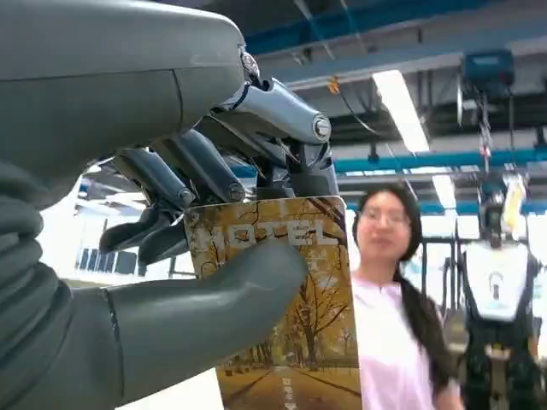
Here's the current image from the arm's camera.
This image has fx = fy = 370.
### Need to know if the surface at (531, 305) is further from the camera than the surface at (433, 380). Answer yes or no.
Yes

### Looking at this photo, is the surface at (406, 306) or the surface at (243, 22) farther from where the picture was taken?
The surface at (243, 22)

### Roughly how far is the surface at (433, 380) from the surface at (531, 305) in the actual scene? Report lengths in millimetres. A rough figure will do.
1070 mm

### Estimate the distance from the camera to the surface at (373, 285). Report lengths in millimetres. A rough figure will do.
933 mm

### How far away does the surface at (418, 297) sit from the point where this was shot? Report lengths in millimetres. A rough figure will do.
931 mm

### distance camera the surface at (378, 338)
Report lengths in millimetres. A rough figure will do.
837 mm

